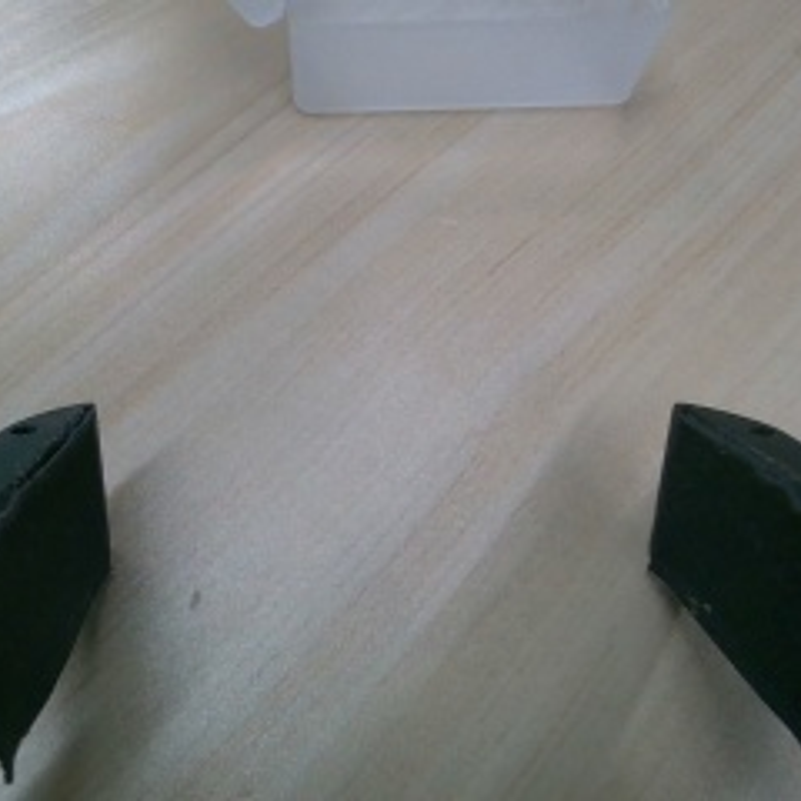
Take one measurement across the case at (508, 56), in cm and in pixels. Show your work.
True span: about 7.0 cm
Endpoints: (292, 56), (649, 56)
Span in pixels = 649 - 292 = 357 px
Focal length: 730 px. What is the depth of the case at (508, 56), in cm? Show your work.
Distance from the camera = focal length * true span / span in pixels = 730 * 7.0 / 357 = 14.3 cm
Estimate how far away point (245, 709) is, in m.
0.094
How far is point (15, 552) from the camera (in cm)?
6.8
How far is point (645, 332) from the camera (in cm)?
12.2
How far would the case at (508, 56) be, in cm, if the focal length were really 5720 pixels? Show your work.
Distance from the camera = focal length * true span / span in pixels = 5720 * 7.0 / 357 = 112.2 cm
